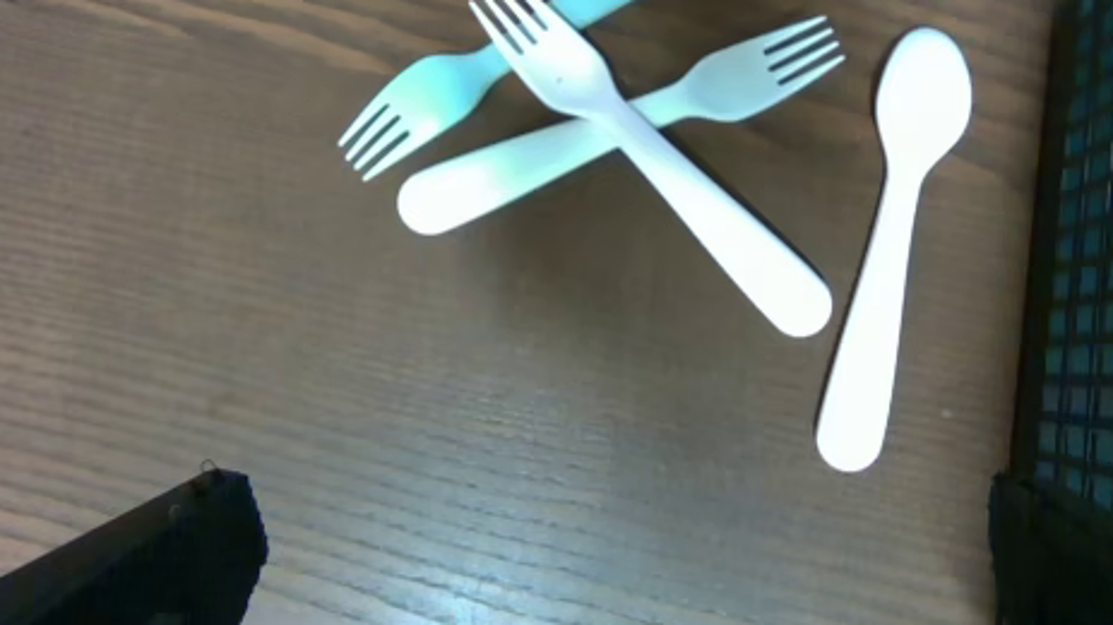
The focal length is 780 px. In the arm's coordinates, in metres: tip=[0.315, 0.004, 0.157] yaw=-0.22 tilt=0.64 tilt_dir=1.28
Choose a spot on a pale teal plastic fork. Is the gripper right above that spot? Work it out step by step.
Pale teal plastic fork: at (436, 90)
Going straight down, the gripper lands at: (585, 431)
Offset right in the picture ≈ -0.053 m
Offset up in the picture ≈ 0.114 m
Picture right, in the arm's axes = (cos(yaw), sin(yaw)) = (cos(-0.22), sin(-0.22)) = (0.976, -0.218)
Picture up, in the arm's axes = (-sin(yaw), cos(yaw)) = (0.218, 0.976)
Move = offset right × picture right + offset up × picture up = -0.053 × (0.976, -0.218) + 0.114 × (0.218, 0.976) = (-0.027, 0.123) m
Goal = tip + move = (0.315, 0.004) + (-0.027, 0.123) = (0.288, 0.127) m
Length of the move = √((-0.027)² + 0.123²) = 0.126 m
Lined up (within 0.02 m)? 0.126 ≥ 0.02, so no
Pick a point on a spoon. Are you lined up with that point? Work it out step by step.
Spoon: at (929, 85)
Going straight down, the gripper lands at: (585, 431)
Offset right in the picture ≈ 0.121 m
Offset up in the picture ≈ 0.122 m
Picture right, in the arm's axes = (cos(yaw), sin(yaw)) = (cos(-0.22), sin(-0.22)) = (0.976, -0.218)
Picture up, in the arm's axes = (-sin(yaw), cos(yaw)) = (0.218, 0.976)
Move = offset right × picture right + offset up × picture up = 0.121 × (0.976, -0.218) + 0.122 × (0.218, 0.976) = (0.145, 0.093) m
Goal = tip + move = (0.315, 0.004) + (0.145, 0.093) = (0.460, 0.097) m
Length of the move = √(0.145² + 0.093²) = 0.172 m
Lined up (within 0.02 m)? 0.172 ≥ 0.02, so no
